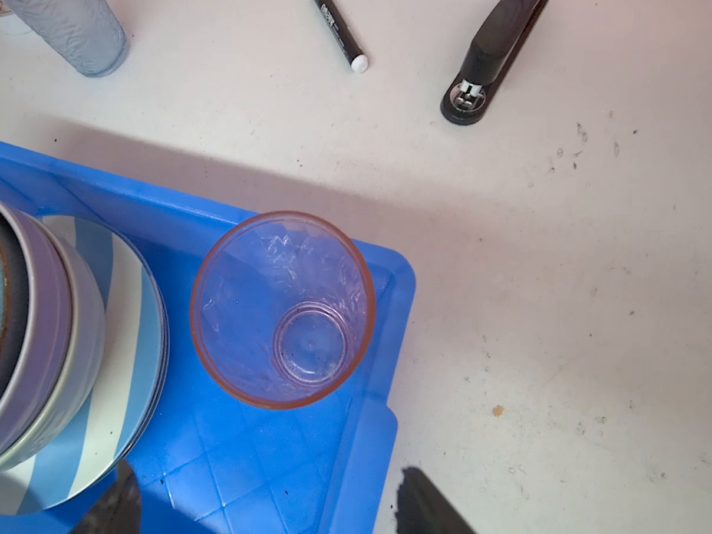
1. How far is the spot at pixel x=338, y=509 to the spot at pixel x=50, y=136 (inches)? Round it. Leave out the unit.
17
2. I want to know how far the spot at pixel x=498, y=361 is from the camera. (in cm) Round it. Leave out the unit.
31
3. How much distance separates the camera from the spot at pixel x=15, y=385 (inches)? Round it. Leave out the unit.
6
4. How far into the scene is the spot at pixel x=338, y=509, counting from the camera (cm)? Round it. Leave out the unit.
19
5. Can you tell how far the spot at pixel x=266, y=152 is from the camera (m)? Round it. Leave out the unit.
0.36
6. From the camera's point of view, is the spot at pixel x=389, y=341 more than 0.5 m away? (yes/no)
No.
